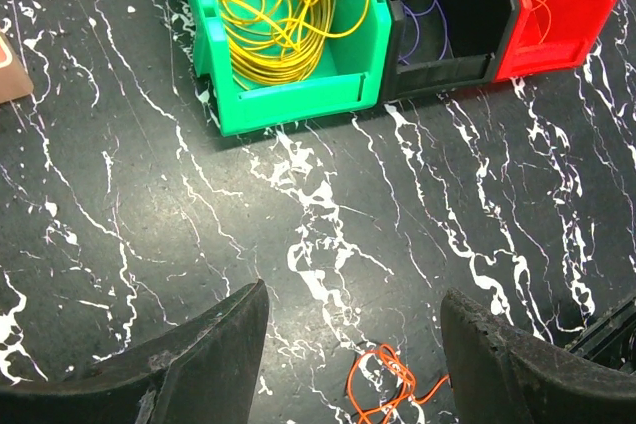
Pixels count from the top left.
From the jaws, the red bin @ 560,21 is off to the right as seen in the photo.
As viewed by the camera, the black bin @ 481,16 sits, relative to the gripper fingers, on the right.
